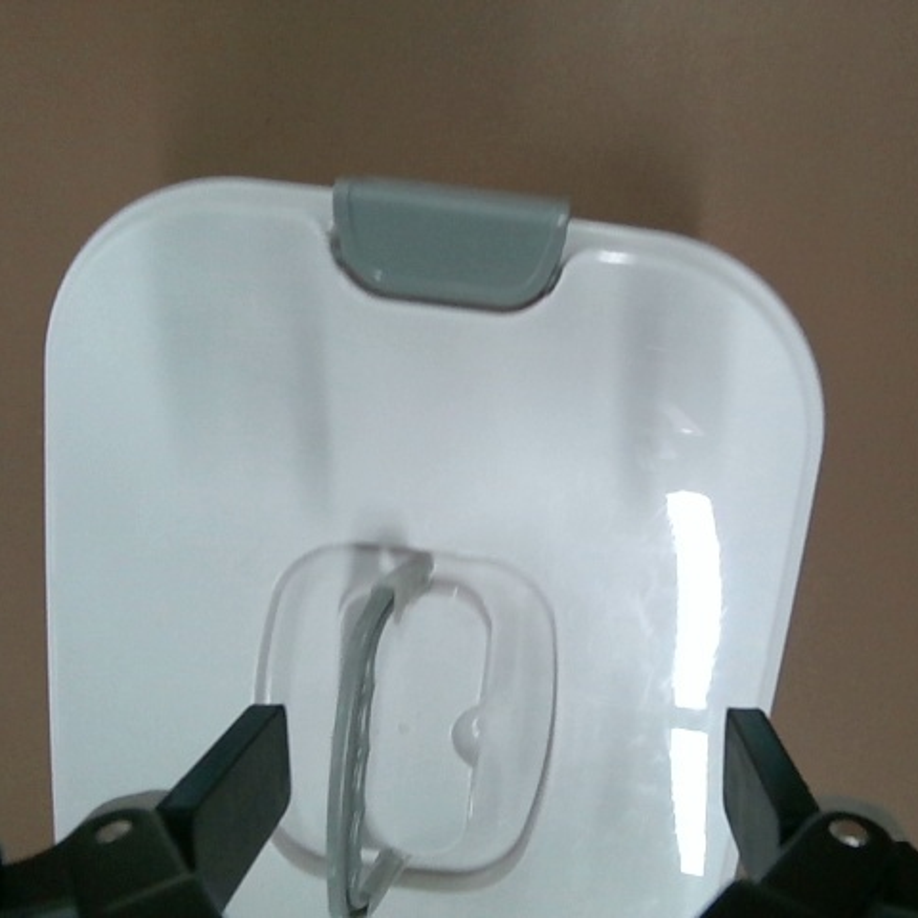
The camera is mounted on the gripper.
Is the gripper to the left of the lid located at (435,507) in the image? No.
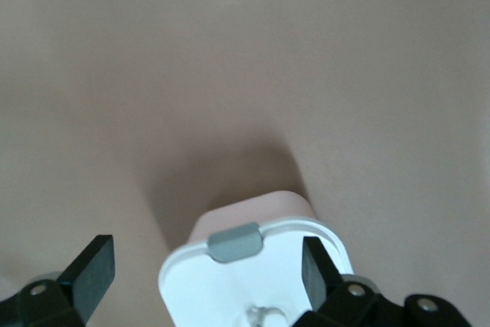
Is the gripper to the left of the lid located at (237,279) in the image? Yes.
